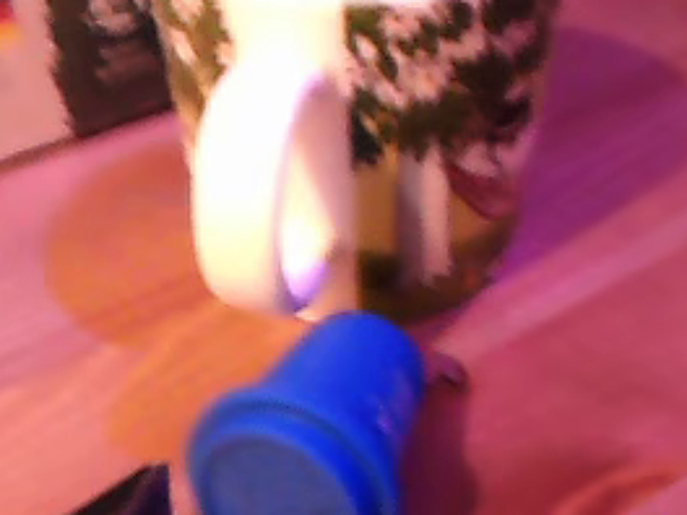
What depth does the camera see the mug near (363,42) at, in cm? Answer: 19.6 centimeters
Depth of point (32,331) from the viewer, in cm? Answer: 24.8 centimeters
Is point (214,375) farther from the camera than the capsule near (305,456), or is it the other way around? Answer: Point (214,375)
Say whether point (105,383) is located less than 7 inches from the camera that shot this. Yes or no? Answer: No
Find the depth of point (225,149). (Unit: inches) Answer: 7.3 inches
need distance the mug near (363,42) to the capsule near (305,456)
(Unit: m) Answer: 0.069 meters
